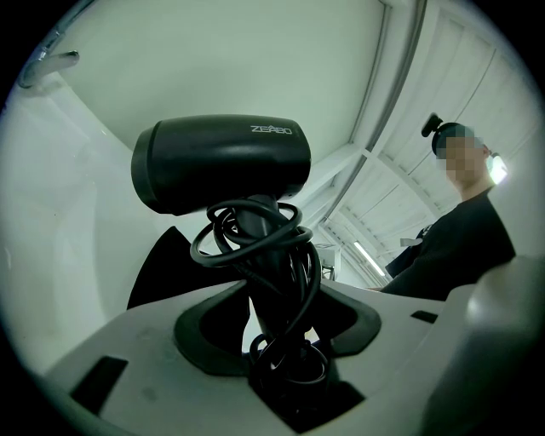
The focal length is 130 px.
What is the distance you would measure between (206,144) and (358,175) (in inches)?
91.00

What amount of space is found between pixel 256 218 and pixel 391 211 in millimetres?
2640

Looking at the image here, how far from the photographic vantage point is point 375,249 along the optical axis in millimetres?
2422

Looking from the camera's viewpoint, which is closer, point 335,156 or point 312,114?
point 312,114

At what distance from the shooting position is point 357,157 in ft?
4.842

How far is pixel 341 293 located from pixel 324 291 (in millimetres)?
12

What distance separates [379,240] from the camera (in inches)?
95.35

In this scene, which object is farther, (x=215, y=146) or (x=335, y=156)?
(x=335, y=156)

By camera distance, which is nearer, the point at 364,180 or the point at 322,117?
the point at 322,117

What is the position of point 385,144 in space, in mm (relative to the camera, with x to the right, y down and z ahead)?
(1387, -911, 1165)

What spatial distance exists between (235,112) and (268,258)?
0.615 meters

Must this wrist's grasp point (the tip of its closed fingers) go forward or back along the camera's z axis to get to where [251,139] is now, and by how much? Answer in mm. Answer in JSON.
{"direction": "back", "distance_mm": 25}

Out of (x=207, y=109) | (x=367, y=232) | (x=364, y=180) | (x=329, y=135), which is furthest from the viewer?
(x=367, y=232)

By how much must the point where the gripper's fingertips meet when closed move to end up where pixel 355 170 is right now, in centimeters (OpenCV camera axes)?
(131.3, -81.0, 169.0)

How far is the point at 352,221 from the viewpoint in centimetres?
269.0

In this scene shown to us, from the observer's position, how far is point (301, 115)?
0.672m

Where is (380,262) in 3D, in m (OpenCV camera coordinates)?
(2.552, 1.080, 2.465)

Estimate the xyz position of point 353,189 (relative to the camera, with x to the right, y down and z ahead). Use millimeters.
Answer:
(1468, -516, 2103)

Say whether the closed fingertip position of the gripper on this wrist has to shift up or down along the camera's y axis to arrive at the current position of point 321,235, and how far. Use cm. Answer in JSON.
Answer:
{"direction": "down", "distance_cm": 51.7}

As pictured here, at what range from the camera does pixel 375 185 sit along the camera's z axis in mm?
1769

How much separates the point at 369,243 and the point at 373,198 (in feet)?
3.727

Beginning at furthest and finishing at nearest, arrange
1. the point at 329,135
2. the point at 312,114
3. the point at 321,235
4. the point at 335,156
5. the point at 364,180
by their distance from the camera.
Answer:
the point at 321,235, the point at 364,180, the point at 335,156, the point at 329,135, the point at 312,114

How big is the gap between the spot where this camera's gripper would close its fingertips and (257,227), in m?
0.052

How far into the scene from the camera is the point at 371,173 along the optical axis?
168.6 cm

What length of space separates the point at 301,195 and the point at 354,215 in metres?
2.192

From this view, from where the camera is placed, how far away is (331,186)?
230.4cm

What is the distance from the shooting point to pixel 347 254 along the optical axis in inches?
135.03
